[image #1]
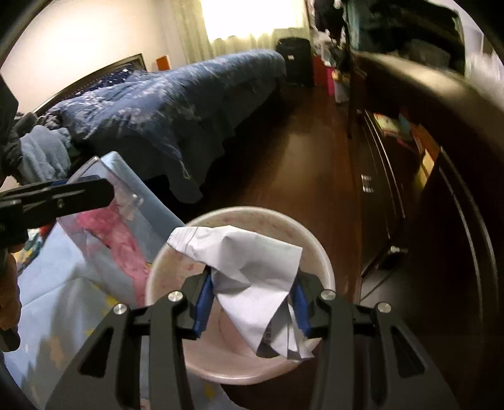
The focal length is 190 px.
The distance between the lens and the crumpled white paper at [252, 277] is 90 millimeters.
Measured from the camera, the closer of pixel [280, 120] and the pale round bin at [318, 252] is the pale round bin at [318, 252].
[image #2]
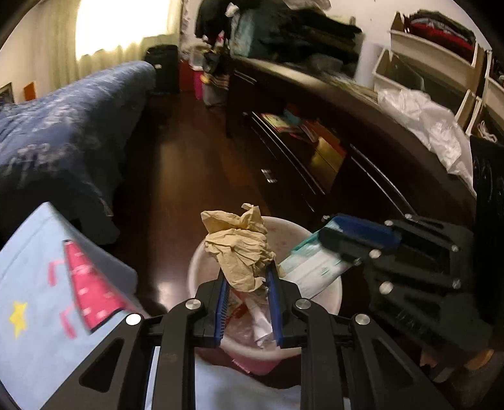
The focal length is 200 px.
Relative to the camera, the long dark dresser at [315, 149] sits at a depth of 692 millimeters.
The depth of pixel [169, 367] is 40 millimeters.
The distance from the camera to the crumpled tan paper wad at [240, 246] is 106 millimeters.
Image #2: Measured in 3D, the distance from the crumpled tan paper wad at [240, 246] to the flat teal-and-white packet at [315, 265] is 67 millimeters.
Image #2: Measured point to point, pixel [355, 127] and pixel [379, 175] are 113 millimeters apart.
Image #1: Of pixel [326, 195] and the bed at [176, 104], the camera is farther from pixel [326, 195].
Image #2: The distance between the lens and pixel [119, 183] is 705 millimeters.
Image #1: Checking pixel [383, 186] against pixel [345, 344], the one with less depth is pixel [345, 344].
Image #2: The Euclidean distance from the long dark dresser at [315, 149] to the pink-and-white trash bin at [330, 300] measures 577 millimeters.
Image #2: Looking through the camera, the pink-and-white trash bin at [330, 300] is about 246 millimeters away.
